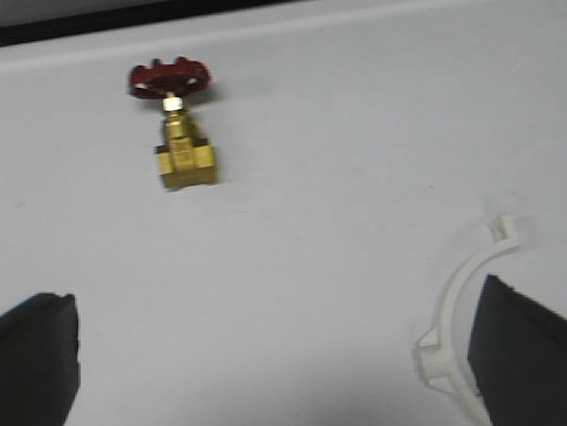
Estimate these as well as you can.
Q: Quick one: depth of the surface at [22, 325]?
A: Approx. 9.2 cm.
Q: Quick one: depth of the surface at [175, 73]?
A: Approx. 33.9 cm.
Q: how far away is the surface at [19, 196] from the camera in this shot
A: Approx. 35.8 cm.
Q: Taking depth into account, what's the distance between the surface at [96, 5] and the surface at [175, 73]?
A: Approx. 9.6 cm.
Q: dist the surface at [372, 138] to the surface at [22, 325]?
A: Approx. 30.8 cm.
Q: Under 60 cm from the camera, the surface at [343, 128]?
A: Yes.
